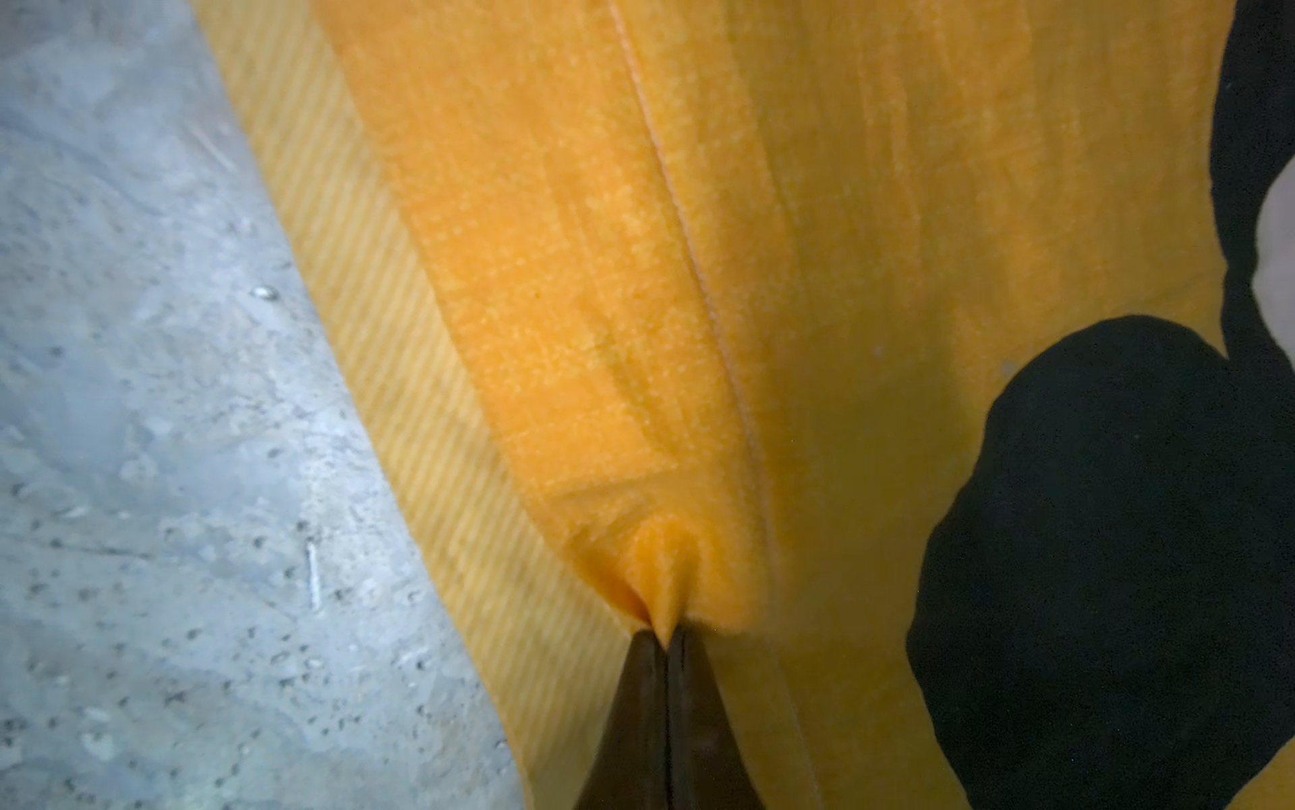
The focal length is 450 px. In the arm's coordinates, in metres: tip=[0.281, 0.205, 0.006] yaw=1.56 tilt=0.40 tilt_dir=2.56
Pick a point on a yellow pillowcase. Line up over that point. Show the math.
Yellow pillowcase: pixel (595, 280)
Spot straight below the gripper: (654, 660)
Error right in the picture ≈ -0.013 m
Error up in the picture ≈ 0.072 m
Picture right, in the arm's axes = (cos(yaw), sin(yaw)) = (cos(1.56), sin(1.56)) = (0.011, 1.000)
Picture up, in the arm's axes = (-sin(yaw), cos(yaw)) = (-1.000, 0.011)
Move = error right × picture right + error up × picture up = -0.013 × (0.011, 1.000) + 0.072 × (-1.000, 0.011) = (-0.072, -0.012) m
Goal = tip + move = (0.281, 0.205) + (-0.072, -0.012) = (0.209, 0.193) m
Distance to move = √((-0.072)² + (-0.012)²) = 0.073 m
Lined up already (within 0.02 m)? 0.073 ≥ 0.02, so no
